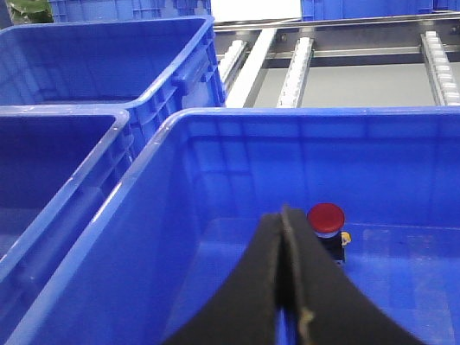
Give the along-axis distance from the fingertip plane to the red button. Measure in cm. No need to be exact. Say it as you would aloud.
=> twenty-eight centimetres
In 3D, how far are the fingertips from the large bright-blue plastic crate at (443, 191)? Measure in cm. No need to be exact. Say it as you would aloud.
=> forty centimetres
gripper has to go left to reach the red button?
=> no
